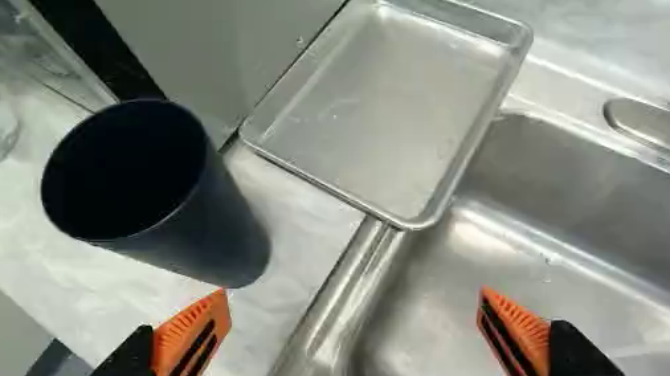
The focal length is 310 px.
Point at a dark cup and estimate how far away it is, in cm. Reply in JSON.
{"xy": [137, 184], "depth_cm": 20.7}
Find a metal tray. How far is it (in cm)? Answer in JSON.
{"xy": [382, 111], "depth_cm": 36.5}
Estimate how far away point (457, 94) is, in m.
0.369
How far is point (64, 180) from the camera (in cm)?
16.5
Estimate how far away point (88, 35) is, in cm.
17.8
